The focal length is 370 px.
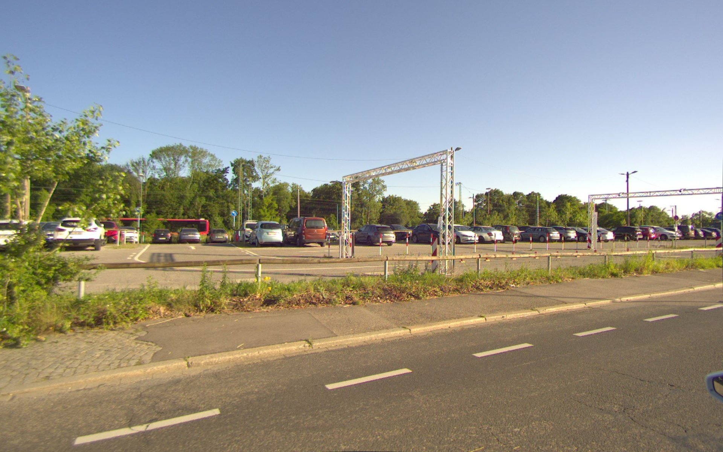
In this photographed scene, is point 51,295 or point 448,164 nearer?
point 51,295

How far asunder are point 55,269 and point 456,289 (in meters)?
7.78

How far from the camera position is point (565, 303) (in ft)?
25.8

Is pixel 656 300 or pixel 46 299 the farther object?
pixel 656 300

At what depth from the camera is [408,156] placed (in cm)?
1198

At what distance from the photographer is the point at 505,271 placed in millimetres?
10243

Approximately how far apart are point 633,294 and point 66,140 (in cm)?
1213

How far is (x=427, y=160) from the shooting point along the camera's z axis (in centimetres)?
1138

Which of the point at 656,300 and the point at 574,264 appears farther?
the point at 574,264

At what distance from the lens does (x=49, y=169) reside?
216 inches

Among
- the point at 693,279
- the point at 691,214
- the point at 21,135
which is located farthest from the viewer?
the point at 691,214

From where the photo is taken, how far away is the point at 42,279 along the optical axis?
585 cm

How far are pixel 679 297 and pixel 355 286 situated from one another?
278 inches

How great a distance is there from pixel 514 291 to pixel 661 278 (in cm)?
542

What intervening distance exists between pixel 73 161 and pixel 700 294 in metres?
13.0

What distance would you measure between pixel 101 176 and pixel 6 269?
5.84ft

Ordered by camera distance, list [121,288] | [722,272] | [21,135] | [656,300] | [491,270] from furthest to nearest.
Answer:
1. [722,272]
2. [491,270]
3. [656,300]
4. [121,288]
5. [21,135]

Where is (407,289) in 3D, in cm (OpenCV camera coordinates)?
(97, 130, 833)

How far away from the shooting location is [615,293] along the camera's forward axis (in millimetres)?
8704

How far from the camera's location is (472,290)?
8.90 metres

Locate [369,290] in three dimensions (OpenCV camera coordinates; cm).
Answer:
(12, 128, 804)

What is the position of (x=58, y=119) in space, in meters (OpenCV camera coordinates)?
(-4.85, -1.67, 5.87)

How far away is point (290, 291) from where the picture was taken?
7.45m
